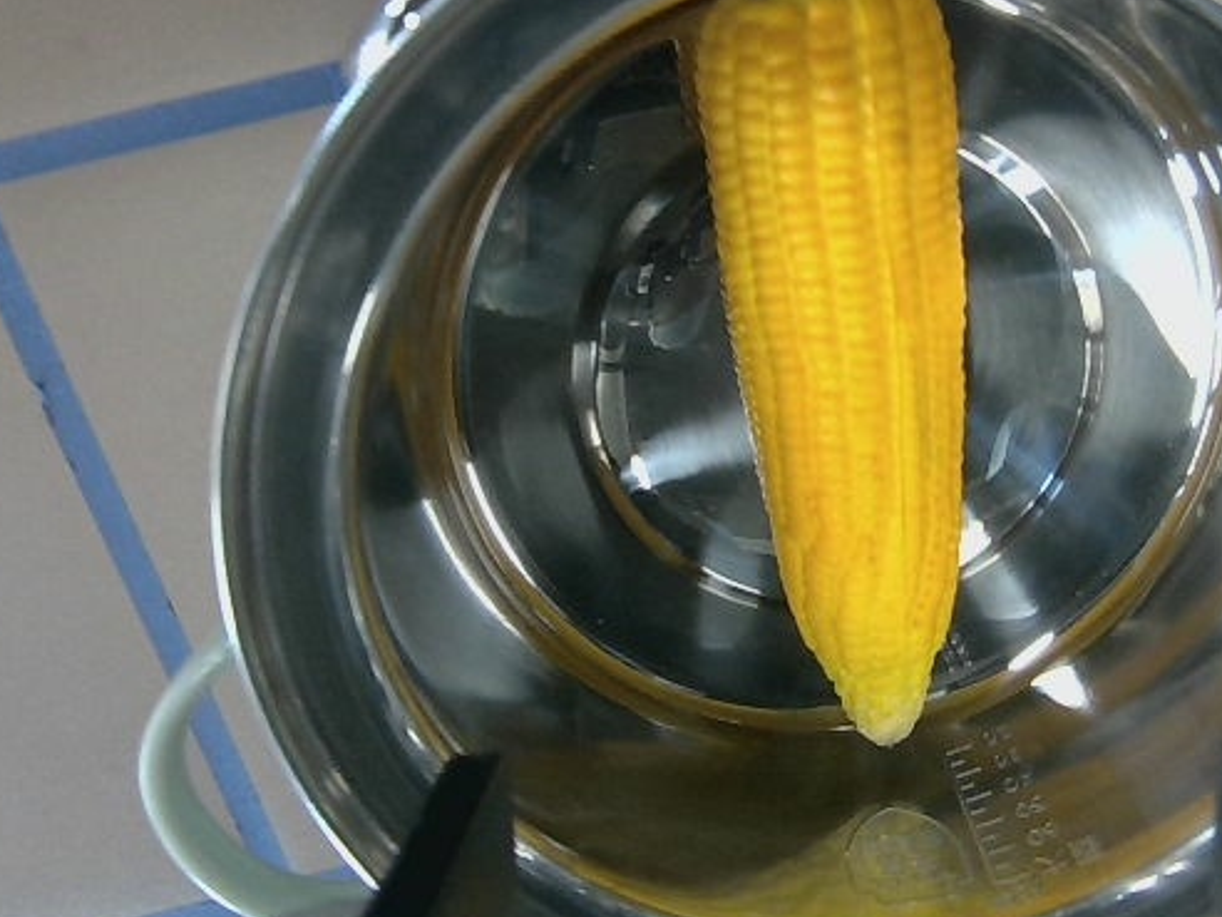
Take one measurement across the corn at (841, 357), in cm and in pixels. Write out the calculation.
True span ≈ 4.8 cm
Edge pixels: (738, 373), (961, 339)
Span in pixels = √((961 − 738)² + (373 − 339)²) = 226 px
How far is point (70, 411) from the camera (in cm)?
31.0
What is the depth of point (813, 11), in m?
0.209
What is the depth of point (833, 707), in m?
0.290
